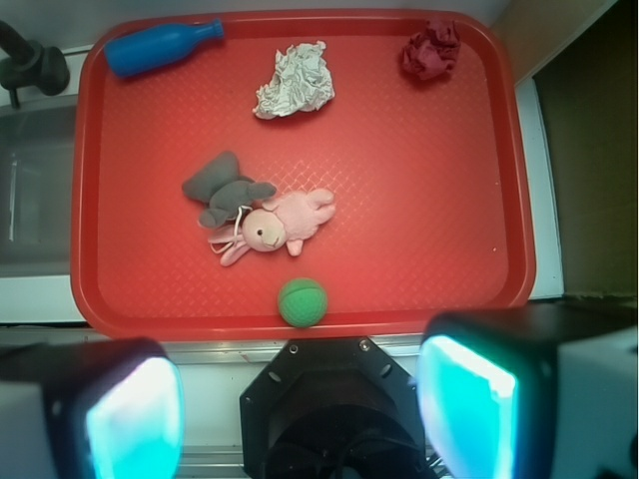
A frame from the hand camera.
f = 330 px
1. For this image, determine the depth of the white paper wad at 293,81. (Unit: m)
0.300 metres
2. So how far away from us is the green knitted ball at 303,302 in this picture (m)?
0.270 metres
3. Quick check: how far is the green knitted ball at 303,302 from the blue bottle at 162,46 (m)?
0.267 metres
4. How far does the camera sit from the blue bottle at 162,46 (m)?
0.293 metres
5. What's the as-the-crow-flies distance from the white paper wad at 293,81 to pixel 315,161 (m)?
0.076 metres
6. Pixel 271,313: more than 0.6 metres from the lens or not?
No
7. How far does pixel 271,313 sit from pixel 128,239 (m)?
0.149 metres
